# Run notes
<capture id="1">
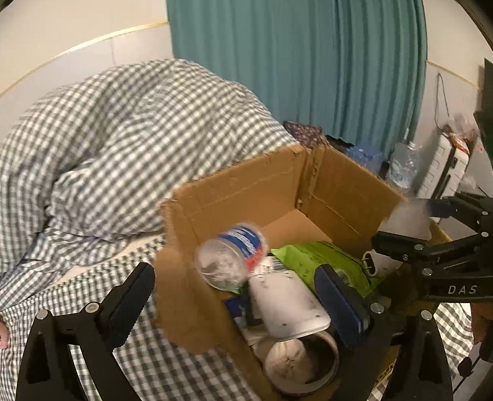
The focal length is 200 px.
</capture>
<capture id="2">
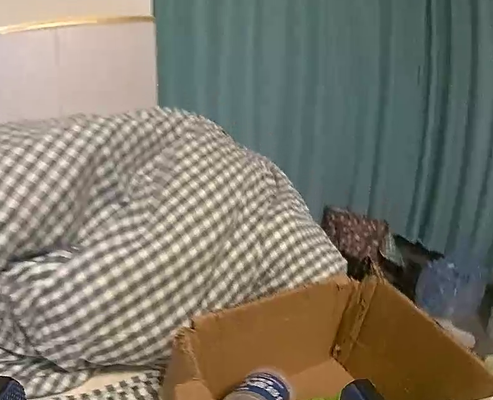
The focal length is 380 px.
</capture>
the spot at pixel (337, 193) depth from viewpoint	206.0 cm.
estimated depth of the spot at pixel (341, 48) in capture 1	143.3 cm.
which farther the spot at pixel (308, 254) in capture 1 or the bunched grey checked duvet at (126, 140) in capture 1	The bunched grey checked duvet at (126, 140) in capture 1.
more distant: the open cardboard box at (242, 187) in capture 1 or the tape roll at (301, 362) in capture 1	The open cardboard box.
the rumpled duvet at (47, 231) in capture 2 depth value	41.1 cm.
